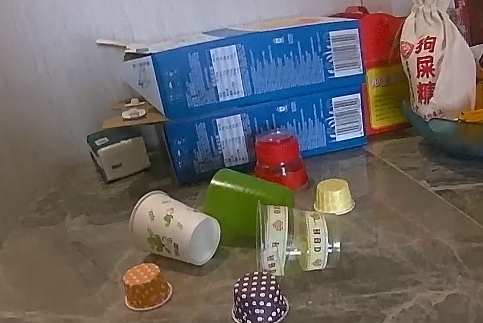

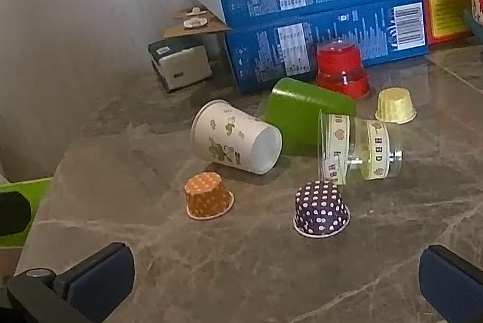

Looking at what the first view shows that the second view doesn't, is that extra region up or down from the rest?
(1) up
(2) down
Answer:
1
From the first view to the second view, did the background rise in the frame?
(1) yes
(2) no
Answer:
1
